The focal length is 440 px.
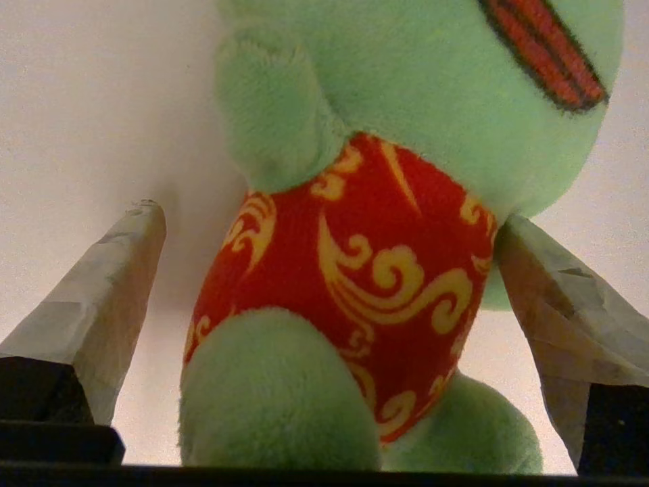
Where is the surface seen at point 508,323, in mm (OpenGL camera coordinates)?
(75, -33, -185)

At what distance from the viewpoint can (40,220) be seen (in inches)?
5.11

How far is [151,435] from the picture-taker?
0.452 feet

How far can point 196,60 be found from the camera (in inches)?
5.94

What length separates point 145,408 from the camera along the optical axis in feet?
0.451

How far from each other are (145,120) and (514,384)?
0.177m

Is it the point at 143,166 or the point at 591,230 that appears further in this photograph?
the point at 591,230

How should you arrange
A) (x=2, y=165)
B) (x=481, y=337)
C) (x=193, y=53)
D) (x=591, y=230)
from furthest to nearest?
(x=591, y=230)
(x=481, y=337)
(x=193, y=53)
(x=2, y=165)

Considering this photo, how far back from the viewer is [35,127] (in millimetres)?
131

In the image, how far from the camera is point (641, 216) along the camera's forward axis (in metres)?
0.222

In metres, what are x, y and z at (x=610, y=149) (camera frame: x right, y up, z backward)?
(0.135, 0.045, -0.218)

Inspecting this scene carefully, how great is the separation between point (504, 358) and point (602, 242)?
0.077 m

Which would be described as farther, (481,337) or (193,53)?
(481,337)

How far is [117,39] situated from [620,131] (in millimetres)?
227

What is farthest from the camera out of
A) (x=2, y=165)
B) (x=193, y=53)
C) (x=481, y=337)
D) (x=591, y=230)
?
(x=591, y=230)

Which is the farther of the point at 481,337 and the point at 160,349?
the point at 481,337

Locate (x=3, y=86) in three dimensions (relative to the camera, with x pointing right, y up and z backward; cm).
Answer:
(-10.1, 4.9, -12.8)

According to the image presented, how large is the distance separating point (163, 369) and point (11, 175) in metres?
0.078

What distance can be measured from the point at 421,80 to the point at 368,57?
0.012 m

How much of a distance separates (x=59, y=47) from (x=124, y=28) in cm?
2.2

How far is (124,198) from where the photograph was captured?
0.139m

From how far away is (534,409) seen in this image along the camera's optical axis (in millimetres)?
188

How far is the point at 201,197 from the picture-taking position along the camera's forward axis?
0.486ft
